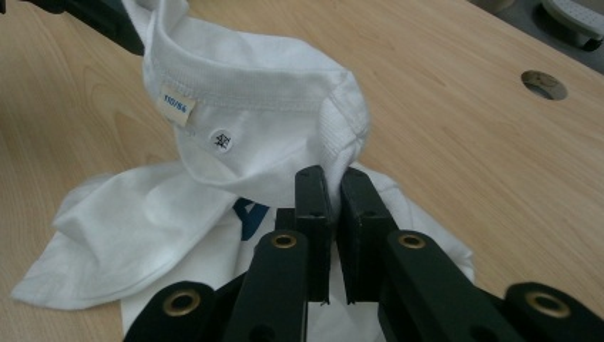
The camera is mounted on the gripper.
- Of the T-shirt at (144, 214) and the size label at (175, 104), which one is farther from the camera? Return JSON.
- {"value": "T-shirt"}
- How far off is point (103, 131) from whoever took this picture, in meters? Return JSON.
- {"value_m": 0.245}
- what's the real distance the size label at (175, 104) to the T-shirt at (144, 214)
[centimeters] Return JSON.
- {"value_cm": 9.9}
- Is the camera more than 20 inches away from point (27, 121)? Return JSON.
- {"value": false}
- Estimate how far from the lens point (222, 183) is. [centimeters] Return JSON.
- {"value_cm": 14.8}
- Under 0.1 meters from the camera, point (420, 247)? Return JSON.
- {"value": true}
